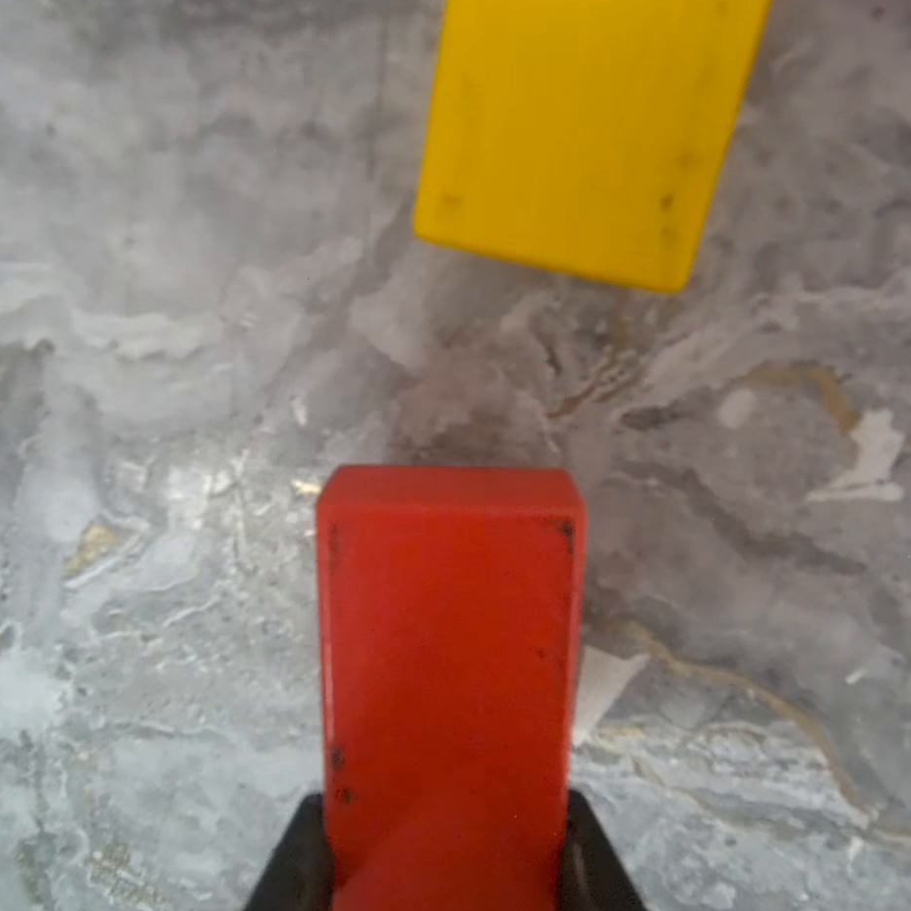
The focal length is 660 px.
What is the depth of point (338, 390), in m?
0.091
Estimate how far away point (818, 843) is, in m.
0.113
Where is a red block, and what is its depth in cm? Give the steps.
Location: (448, 553)
Edge pixels: (323, 718), (568, 724)
Size in the image = sqrt((568 - 323)^2 + (724 - 718)^2) = 245 px
Actual size: about 2.7 cm
Distance from the camera = focal length * actual size / size in the image = 660 * 2.7 / 245 = 7.3 cm
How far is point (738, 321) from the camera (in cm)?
8.3
